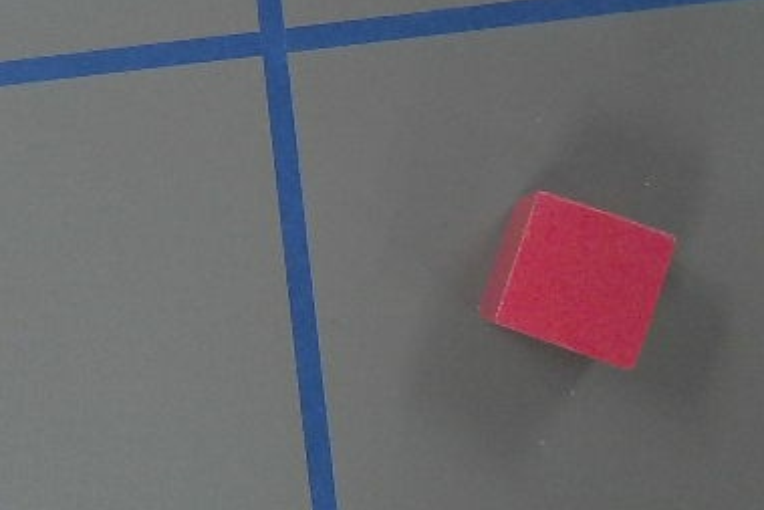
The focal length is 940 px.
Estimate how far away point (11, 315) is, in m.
0.39
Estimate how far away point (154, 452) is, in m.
0.38
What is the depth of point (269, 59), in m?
0.38
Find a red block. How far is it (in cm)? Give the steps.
Location: (581, 271)
Endpoints: (555, 343), (600, 211)
Apparent size = √((600 − 555)² + (343 − 211)²) = 139 px
Actual size ≈ 4.9 cm
Depth = focal length × actual size / apparent size = 940 × 4.9 / 139 = 33.1 cm
